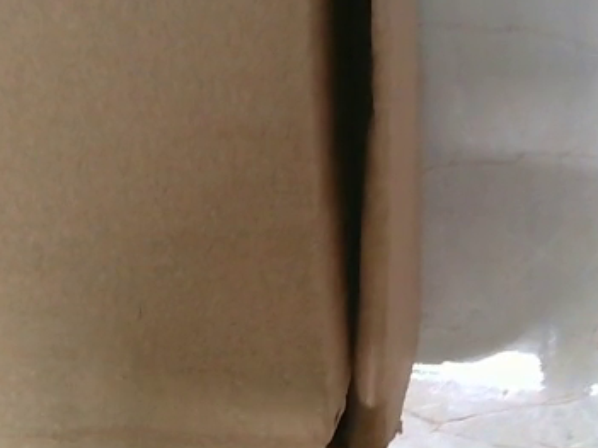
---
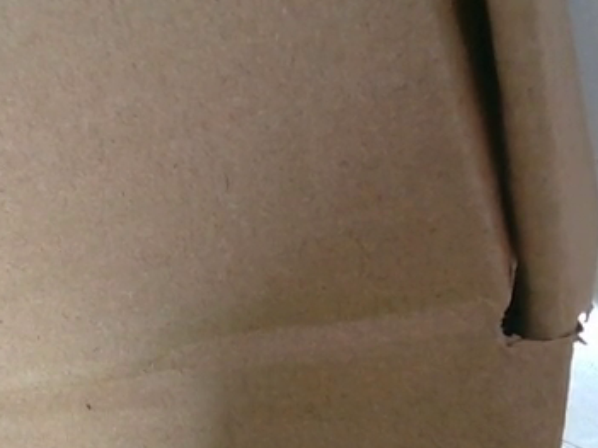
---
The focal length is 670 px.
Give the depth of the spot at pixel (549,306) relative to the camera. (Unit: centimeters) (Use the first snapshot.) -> 14
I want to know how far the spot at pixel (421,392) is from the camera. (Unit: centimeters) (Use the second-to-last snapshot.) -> 15
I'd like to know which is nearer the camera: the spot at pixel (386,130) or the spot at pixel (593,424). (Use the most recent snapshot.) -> spot at pixel (386,130)
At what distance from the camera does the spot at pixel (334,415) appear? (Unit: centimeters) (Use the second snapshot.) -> 9
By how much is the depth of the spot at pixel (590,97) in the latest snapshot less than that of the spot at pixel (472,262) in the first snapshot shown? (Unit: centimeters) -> 3
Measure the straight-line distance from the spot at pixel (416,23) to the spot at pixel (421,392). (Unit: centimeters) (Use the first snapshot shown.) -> 8
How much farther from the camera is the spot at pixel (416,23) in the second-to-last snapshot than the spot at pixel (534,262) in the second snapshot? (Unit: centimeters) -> 5
